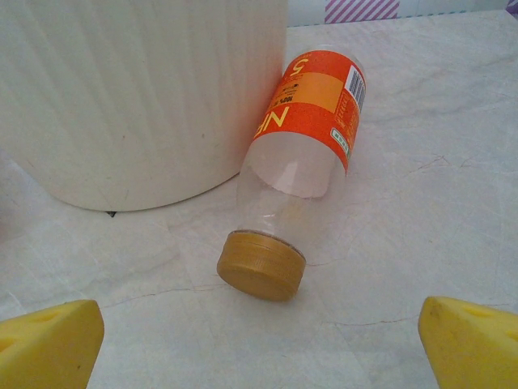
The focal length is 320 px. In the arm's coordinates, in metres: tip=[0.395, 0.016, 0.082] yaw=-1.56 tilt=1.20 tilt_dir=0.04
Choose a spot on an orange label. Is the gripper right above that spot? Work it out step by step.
Orange label: pixel (317, 100)
Spot straight below the gripper: (272, 374)
Gap right in the image ≈ 0.033 m
Gap up in the image ≈ 0.119 m
Image right, in the arm's axes = (cos(yaw), sin(yaw)) = (cos(-1.56), sin(-1.56)) = (0.011, -1.000)
Image up, in the arm's axes = (-sin(yaw), cos(yaw)) = (1.000, 0.011)
Move = gap right * image right + gap up * image up = 0.033 * (0.011, -1.000) + 0.119 * (1.000, 0.011) = (0.119, -0.032) m
New position = tip + move = (0.395, 0.016) + (0.119, -0.032) = (0.514, -0.016) m
Length of the move = sqrt(0.119^2 + (-0.032)^2) = 0.123 m
Lined up (within 0.02 m)? 0.123 >= 0.02, so no
